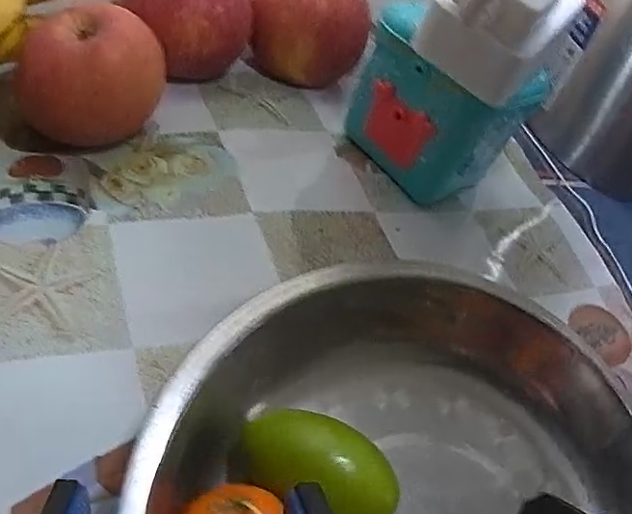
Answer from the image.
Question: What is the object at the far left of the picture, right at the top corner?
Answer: It is a yellow fruit that looks like part of a banana.

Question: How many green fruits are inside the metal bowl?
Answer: There is one green fruit in the bowl.

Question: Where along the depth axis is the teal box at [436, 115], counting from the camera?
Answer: It's 284 millimeters away.

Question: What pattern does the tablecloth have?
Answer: Checked squares with starfish and other pictures

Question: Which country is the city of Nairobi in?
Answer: Kenya

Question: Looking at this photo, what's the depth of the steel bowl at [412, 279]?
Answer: Approximately 239 millimeters.

